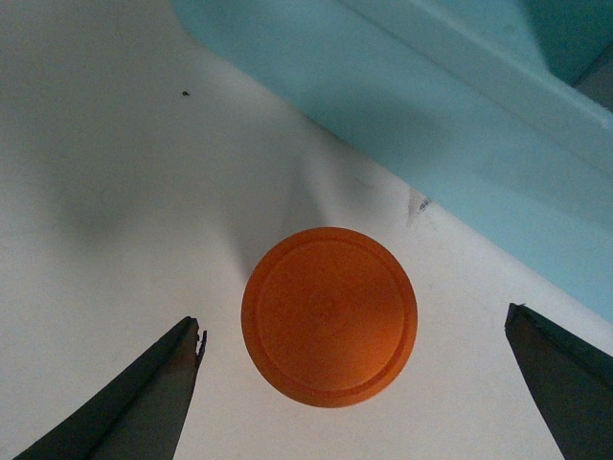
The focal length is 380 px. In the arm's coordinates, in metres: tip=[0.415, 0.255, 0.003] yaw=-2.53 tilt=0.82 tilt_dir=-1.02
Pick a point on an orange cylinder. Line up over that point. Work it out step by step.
Orange cylinder: at (329, 317)
Going straight down, the gripper lands at: (336, 320)
Error right in the picture ≈ -0.002 m
Error up in the picture ≈ 0.000 m
Picture right, in the arm's axes = (cos(yaw), sin(yaw)) = (cos(-2.53), sin(-2.53)) = (-0.819, -0.574)
Picture up, in the arm's axes = (-sin(yaw), cos(yaw)) = (0.574, -0.819)
Move = error right × picture right + error up × picture up = -0.002 × (-0.819, -0.574) + 0.000 × (0.574, -0.819) = (0.002, 0.001) m
Target = tip + move = (0.415, 0.255) + (0.002, 0.001) = (0.417, 0.256) m
Length of the move = √(0.002² + 0.001²) = 0.002 m
Lined up already (within 0.02 m)? 0.002 < 0.02, so yes
